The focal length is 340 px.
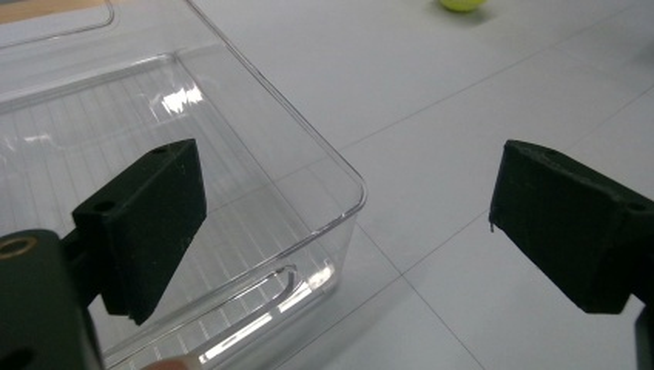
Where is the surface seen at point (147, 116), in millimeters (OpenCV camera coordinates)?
(-129, -50, 240)

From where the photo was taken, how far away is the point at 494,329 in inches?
6.53

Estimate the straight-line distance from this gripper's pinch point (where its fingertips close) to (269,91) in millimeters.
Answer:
65

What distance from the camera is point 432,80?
0.294 m

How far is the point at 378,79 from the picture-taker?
11.37 inches

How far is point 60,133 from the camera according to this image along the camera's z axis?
223mm

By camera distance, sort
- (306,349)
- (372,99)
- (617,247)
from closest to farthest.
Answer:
(617,247) < (306,349) < (372,99)

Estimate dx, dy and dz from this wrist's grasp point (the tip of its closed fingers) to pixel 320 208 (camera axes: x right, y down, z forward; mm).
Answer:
(-9, 19, 93)

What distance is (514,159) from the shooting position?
3.35 inches

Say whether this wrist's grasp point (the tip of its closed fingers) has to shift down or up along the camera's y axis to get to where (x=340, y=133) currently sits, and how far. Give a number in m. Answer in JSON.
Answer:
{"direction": "up", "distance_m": 0.033}

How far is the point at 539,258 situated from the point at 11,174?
0.268 metres

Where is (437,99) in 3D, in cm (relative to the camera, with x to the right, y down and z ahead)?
(9.1, -7.1, 27.8)

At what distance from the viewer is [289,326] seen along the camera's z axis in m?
0.158

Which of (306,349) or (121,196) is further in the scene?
(306,349)

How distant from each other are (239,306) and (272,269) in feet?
0.226

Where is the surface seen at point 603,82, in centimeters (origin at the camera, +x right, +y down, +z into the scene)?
(26.0, -9.7, 31.2)

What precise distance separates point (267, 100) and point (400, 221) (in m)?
0.103

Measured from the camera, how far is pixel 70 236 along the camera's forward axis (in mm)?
66

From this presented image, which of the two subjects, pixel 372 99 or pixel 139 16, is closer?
pixel 372 99

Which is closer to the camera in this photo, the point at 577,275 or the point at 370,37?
the point at 577,275

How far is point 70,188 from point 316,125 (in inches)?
6.27

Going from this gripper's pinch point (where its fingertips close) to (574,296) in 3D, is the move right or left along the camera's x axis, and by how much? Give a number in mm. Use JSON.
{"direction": "right", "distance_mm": 48}

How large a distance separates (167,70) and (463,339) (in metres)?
0.286

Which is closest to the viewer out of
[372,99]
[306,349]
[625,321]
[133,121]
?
[306,349]

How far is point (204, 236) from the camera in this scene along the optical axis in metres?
0.184

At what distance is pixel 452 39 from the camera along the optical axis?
13.46 inches

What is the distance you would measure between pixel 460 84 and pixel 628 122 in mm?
140
